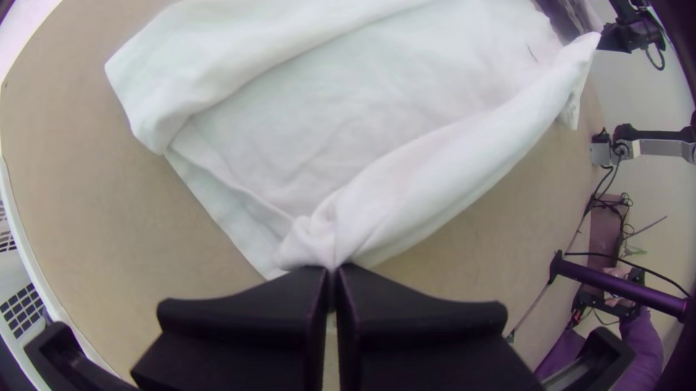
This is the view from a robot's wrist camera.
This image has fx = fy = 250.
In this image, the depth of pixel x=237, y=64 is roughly 0.15 m.
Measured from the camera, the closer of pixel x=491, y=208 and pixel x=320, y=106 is pixel x=320, y=106.
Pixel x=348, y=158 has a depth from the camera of 0.19 m.
